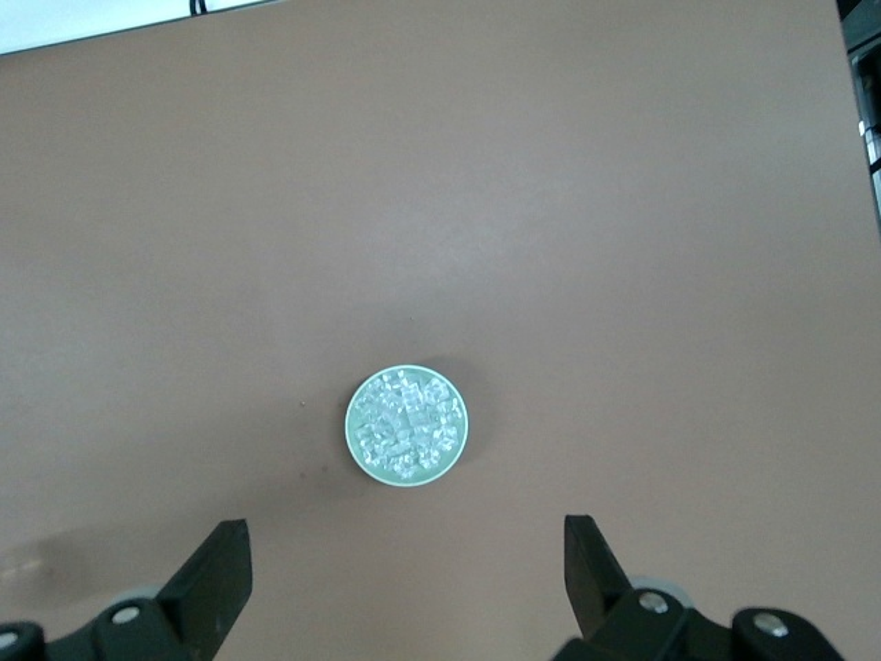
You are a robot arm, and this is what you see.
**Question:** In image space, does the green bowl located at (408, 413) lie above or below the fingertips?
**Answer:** above

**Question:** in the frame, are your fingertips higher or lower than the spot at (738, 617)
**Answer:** higher

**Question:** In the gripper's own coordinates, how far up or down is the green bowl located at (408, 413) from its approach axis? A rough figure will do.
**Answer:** 81 mm down

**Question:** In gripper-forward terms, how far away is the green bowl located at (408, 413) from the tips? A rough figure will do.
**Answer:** 428 mm

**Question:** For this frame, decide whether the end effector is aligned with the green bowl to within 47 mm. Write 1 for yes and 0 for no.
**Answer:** 0

